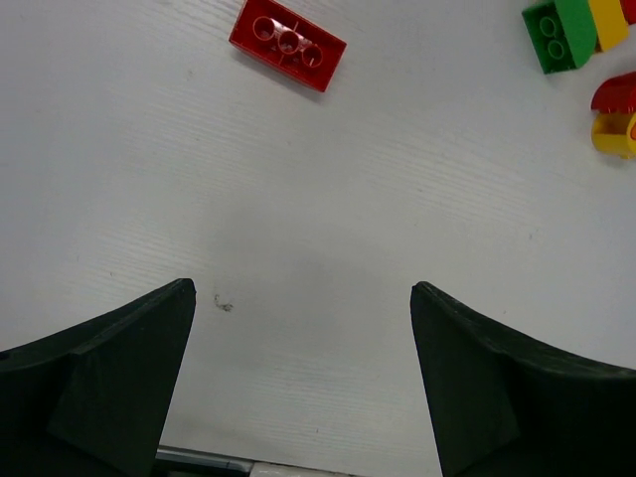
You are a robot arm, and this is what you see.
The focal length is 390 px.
<question>Which way must you shift to be aligned with the square four-studded green brick located at (561, 29): left or right?</question>
<answer>Right.</answer>
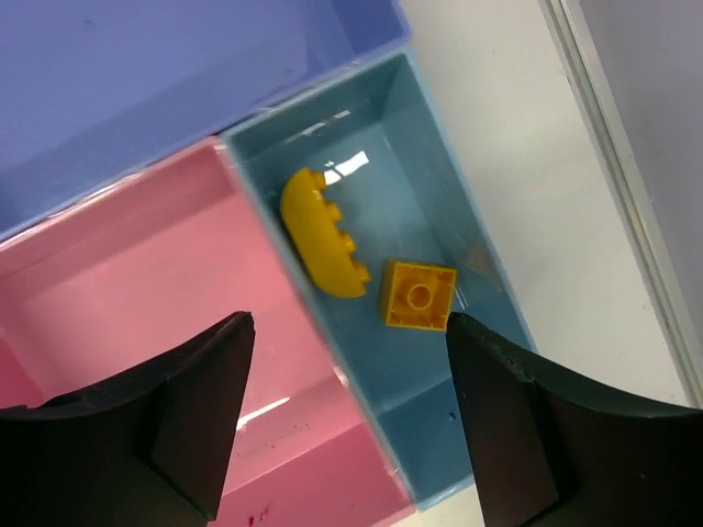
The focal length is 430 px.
<question>Which way must you shift to be aligned with the small orange lego located at (415, 290): left or right?</question>
<answer>Right.</answer>
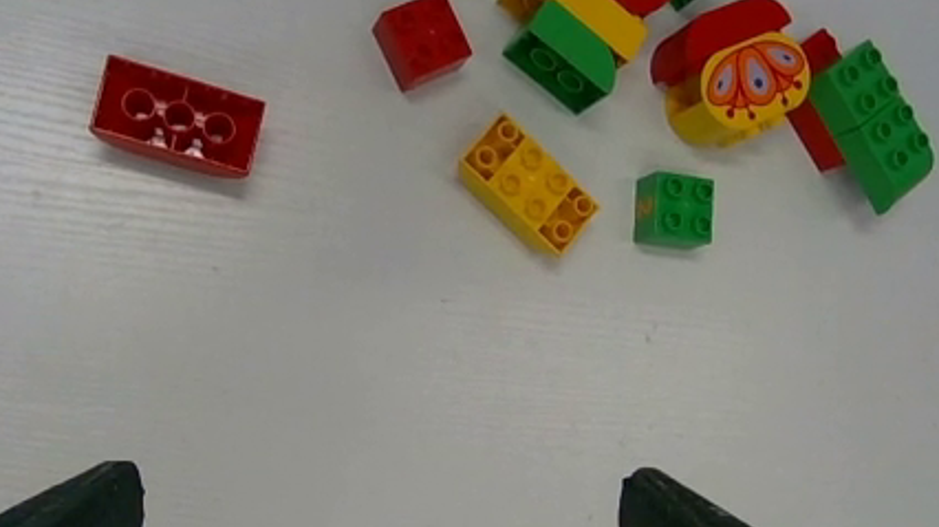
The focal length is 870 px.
<question>Which way must you shift to be aligned with the square four-studded green brick located at (671, 201): left or right?</question>
<answer>Right.</answer>
